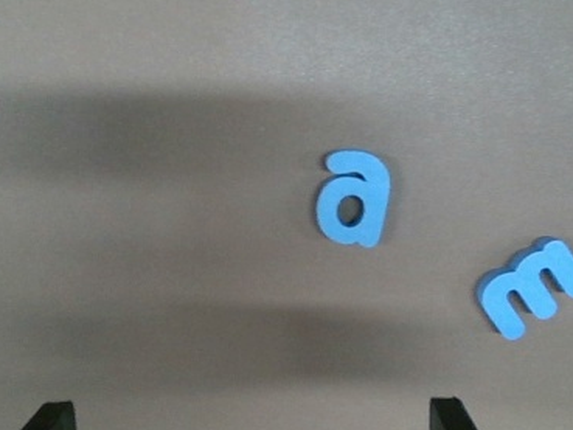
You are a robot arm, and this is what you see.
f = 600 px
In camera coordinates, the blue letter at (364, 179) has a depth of 21.1 centimeters.
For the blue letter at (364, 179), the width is 2.4 centimeters.
